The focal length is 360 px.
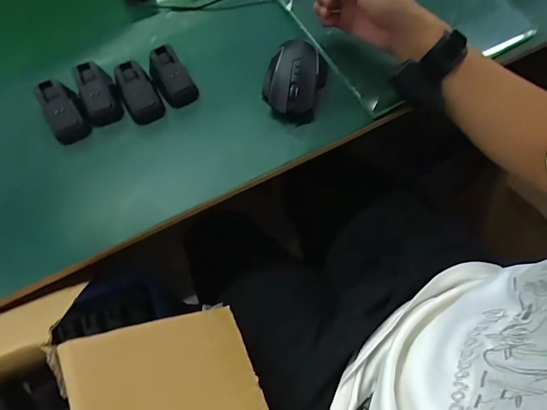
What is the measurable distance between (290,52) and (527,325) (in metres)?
0.38

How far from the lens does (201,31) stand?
1.752 feet

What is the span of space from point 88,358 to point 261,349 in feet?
0.67

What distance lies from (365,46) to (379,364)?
395mm

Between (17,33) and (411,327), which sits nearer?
(411,327)

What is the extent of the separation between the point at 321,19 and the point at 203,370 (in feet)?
1.51

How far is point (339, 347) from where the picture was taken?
42.6 centimetres

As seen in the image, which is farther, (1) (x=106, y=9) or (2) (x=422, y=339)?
(1) (x=106, y=9)

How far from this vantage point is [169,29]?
0.53 meters

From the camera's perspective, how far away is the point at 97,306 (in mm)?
705

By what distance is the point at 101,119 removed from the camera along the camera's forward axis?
1.491 feet

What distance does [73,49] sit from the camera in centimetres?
61.4

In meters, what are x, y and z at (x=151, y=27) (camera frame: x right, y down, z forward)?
(-0.181, -0.263, 0.540)

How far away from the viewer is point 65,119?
16.76 inches

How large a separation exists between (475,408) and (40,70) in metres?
0.78

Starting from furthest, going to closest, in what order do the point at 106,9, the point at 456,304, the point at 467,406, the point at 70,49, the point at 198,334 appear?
the point at 70,49
the point at 106,9
the point at 456,304
the point at 198,334
the point at 467,406

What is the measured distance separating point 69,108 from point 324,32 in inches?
13.26

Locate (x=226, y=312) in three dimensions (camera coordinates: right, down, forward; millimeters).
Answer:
(-53, 121, 408)

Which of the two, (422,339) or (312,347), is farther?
(312,347)

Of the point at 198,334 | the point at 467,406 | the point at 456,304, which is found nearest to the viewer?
the point at 467,406

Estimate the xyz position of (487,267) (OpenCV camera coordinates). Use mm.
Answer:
(274, 81, 468)

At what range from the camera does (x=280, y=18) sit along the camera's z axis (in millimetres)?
539

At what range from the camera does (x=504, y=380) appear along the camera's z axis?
0.28 metres
